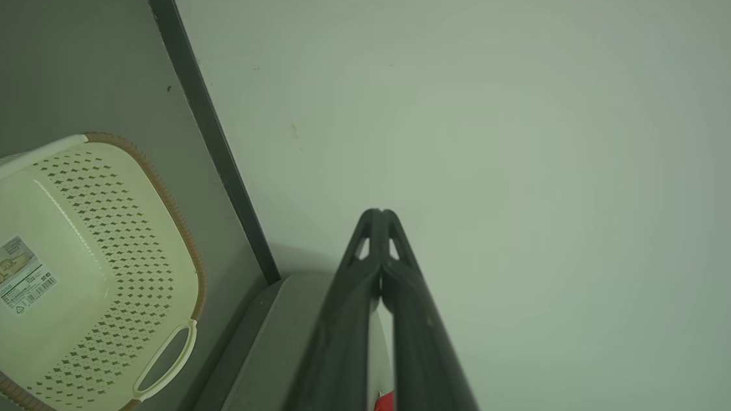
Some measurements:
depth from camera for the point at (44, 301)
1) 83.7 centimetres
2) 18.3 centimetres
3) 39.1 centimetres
3)
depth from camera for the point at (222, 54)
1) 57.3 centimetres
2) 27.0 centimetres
1)
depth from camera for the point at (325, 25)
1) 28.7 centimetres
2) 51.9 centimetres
2)
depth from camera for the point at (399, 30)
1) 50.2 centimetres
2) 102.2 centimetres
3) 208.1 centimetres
1)
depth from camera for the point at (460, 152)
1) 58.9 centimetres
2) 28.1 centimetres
1)
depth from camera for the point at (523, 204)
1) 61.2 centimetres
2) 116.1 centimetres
1)
